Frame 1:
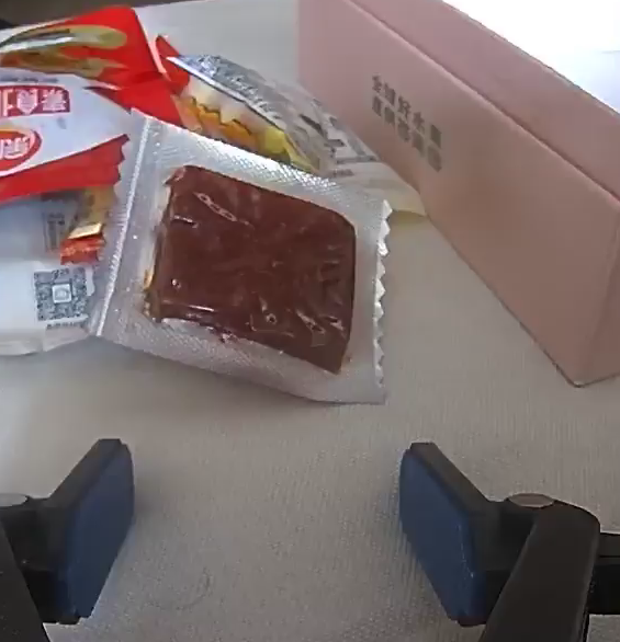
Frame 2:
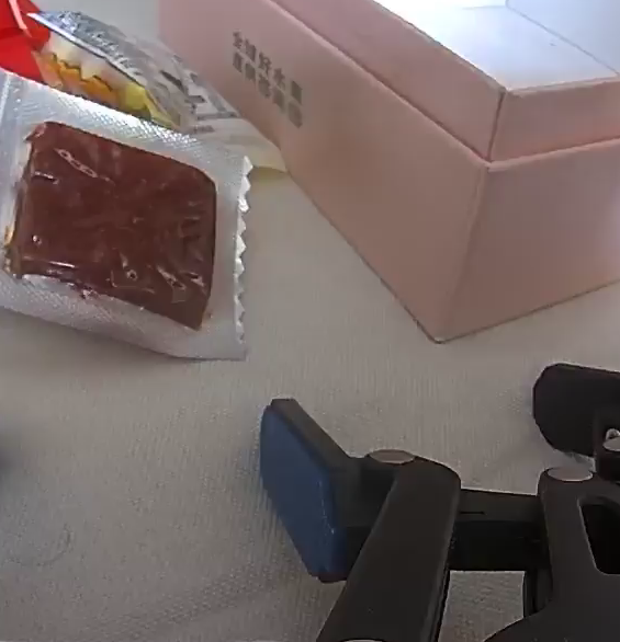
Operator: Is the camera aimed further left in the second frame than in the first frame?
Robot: no
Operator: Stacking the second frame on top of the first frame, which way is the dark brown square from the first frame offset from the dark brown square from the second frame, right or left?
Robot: right
